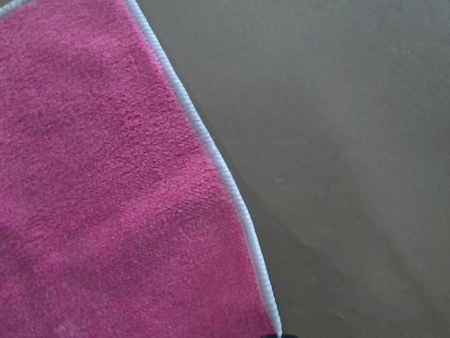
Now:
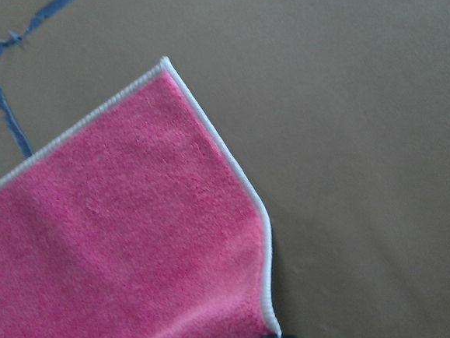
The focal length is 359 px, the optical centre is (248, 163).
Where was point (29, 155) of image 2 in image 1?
out of view
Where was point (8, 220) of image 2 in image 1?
out of view
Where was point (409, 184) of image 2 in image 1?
[447, 141]
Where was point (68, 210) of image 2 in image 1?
out of view
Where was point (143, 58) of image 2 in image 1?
out of view
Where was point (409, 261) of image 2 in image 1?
[445, 237]
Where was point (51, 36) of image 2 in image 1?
out of view
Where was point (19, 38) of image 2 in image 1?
out of view
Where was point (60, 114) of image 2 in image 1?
out of view
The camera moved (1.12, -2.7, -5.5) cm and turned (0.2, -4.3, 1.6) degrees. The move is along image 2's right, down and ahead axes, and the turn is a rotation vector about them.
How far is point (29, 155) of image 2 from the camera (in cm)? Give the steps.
Same point in image 1: out of view, so can't triangulate
Depth by eye ~ 27.3 cm
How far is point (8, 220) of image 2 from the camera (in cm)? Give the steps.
Same point in image 1: out of view, so can't triangulate
Depth by eye ~ 27.2 cm
